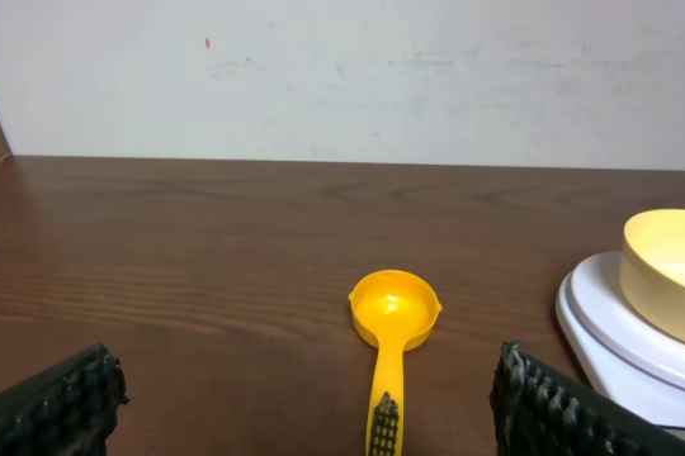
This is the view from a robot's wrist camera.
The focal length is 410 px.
(1) Which side should I shove the scale near (646,369) from, right or left, so it slides out of the frame across the closer side edge?
Solution: Left
(2) Would turning the camera to the right make the bowl near (657,293) drift toward the edge of the frame?
Solution: No
(3) A person stands in front of the camera, facing it. Which of their hands, left or right, is nearer to the bowl near (657,293)?
Solution: Left
